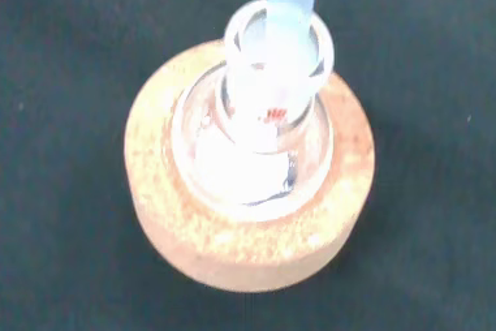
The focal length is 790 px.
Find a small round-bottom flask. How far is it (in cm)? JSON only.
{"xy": [251, 124], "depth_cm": 22.3}
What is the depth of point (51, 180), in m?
0.265
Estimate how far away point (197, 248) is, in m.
0.237
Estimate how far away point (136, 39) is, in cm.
28.6
